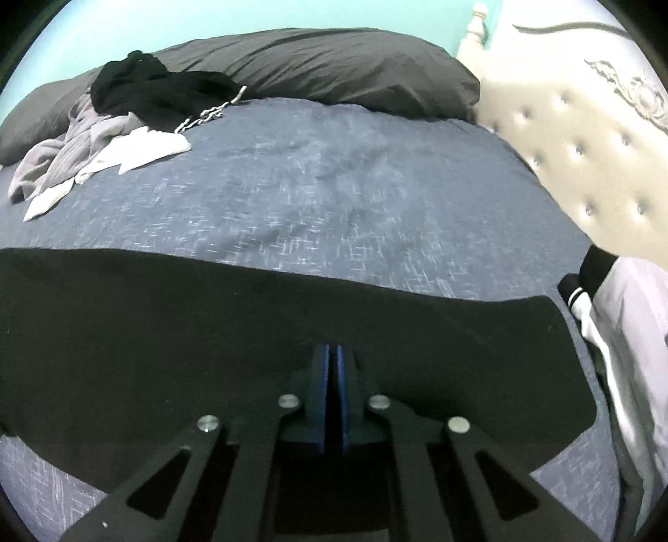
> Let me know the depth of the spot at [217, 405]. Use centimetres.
Depth: 9.5 cm.
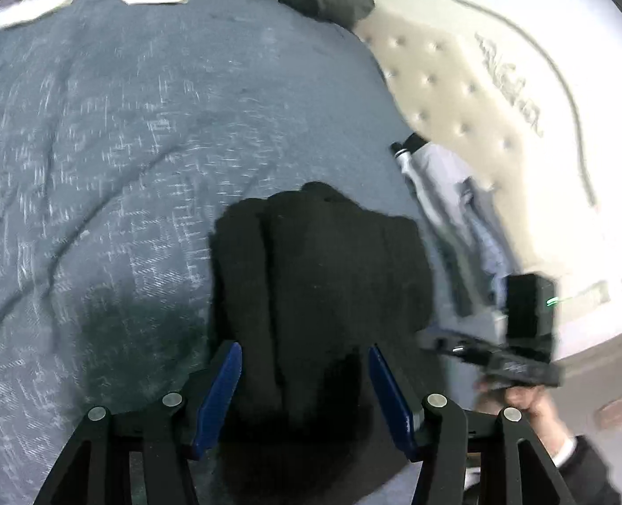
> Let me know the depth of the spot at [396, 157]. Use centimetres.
Depth: 55.2 cm.
